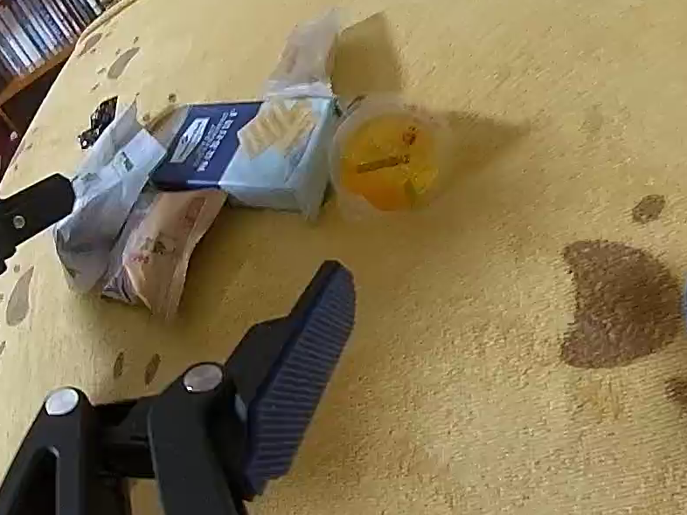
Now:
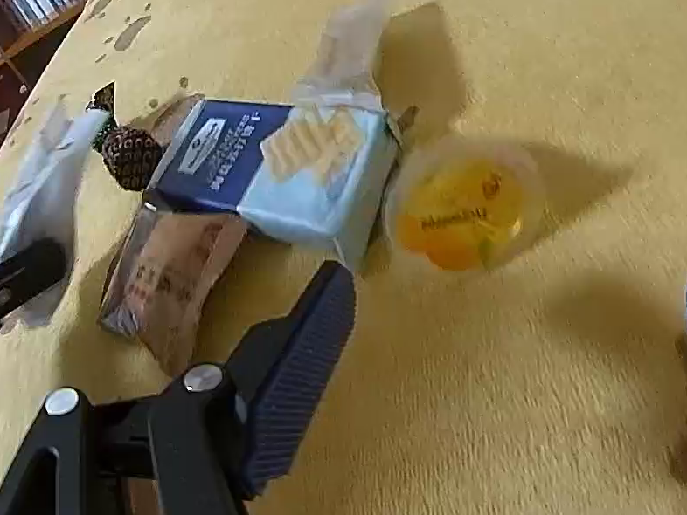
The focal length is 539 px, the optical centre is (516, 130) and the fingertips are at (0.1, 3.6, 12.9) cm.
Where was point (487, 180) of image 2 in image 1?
[406, 131]
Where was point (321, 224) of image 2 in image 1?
[284, 183]
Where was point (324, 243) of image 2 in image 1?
[288, 197]
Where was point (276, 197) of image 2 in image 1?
[249, 170]
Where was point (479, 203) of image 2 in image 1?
[401, 150]
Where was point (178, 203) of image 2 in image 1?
[170, 186]
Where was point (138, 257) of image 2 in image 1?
[136, 231]
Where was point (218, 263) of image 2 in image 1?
[202, 225]
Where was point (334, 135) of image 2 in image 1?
[295, 119]
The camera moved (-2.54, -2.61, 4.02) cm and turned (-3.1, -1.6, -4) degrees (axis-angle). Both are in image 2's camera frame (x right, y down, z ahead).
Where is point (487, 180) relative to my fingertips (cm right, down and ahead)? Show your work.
In image 1: (406, 131)
Lens distortion: small
Corrected for the turn = (406, 131) rotated by (3.1, 1.6, 4) degrees = (423, 95)
Shift in y = 95 - 180 = -85 px
Pixels from centre = 95 - 130 = -35 px
Depth = (focal length * move down - pixels from centre * move ahead) / shift = (539 * (-2.61) - (-35) * 4.02) / (-85) = (-1406.79 - (-140.7)) / (-85) = -1266.09 / (-85) = 14.9 cm
Right of the camera = (x - centre x) * depth / focal length = (487 - 516) * 14.9 / 539 = -0.8 cm
Down from the camera = (y - centre y) * depth / focal length = (180 - 130) * 14.9 / 539 = 1.4 cm
Offset = (right, down, depth) - fingertips = (-0.8, 1.4, 14.9) - (0.1, 3.6, 12.9) = (-0.9, -2.2, 2.0) cm
Between the fingers? no
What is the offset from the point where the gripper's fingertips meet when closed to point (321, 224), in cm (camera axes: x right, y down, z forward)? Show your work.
In image 1: (284, 183)
Lens distortion: large, but it has little effect on this depth
Corrected for the turn = (284, 183) rotated by (3.1, 1.6, 4) degrees = (300, 138)
Shift in y = 138 - 224 = -86 px
Pixels from centre = 138 - 130 = 8 px
Depth = (focal length * move down - pixels from centre * move ahead) / shift = (539 * (-2.61) - 8 * 4.02) / (-86) = (-1406.79 - 32.16) / (-86) = -1438.95 / (-86) = 16.7 cm
Right of the camera ≈ -6.4 cm
Down from the camera ≈ 3.1 cm
Offset = (right, down, depth) - fingertips = (-6.4, 3.1, 16.7) - (0.1, 3.6, 12.9) = (-6.5, -0.5, 3.8) cm
Between the fingers? no
